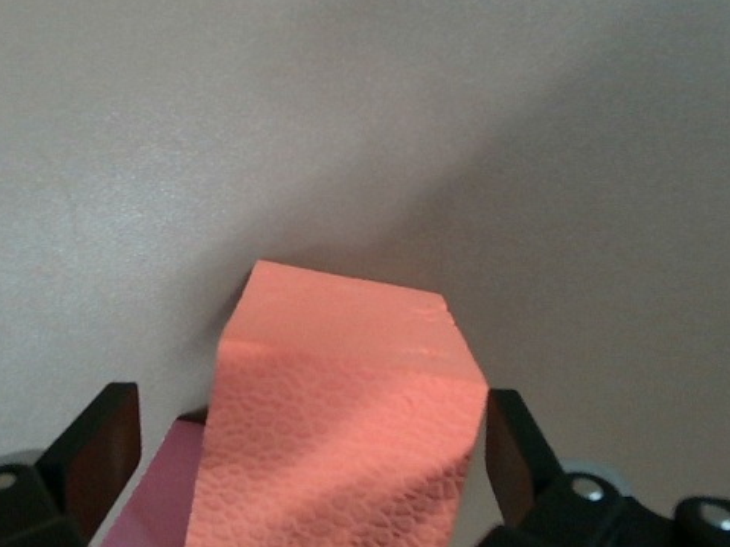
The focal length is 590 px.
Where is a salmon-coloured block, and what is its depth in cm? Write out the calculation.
Pixel: (348, 398)
Endpoints: (210, 405), (470, 449)
Size in the image = sqrt((470 - 210)**2 + (449 - 405)**2) = 264 px
Real size ~ 5.8 cm
Distance from the camera = focal length * real size / size in the image = 590 * 5.8 / 264 = 13.0 cm
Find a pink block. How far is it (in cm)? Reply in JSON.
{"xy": [151, 523], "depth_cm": 15.0}
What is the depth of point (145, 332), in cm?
19.1
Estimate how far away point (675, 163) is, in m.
0.183
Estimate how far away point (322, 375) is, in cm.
12.8
